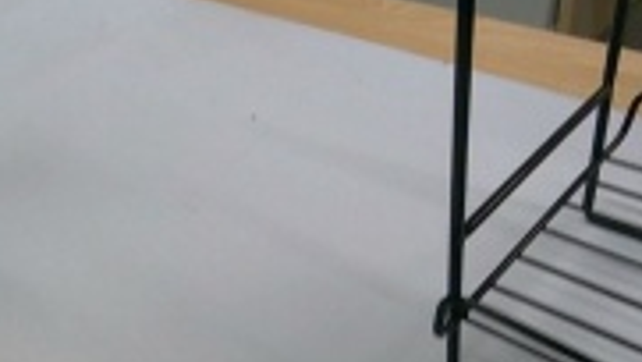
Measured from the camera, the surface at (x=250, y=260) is 335 mm away.
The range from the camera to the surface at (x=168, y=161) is 400 mm.
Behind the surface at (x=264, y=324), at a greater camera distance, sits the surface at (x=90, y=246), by 47 mm.
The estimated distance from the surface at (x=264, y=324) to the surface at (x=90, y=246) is 101 mm.
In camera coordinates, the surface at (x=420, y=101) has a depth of 427 mm.
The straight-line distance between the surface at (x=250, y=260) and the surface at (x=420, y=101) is 146 mm.
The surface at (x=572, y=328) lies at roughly 293 mm from the camera.
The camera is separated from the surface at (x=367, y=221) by 350 mm.
